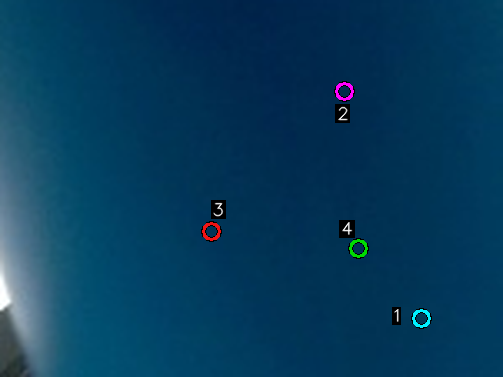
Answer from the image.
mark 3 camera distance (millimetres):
46
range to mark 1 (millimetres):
45
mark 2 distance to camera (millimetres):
41
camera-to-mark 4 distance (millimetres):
44
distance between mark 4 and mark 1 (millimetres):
6
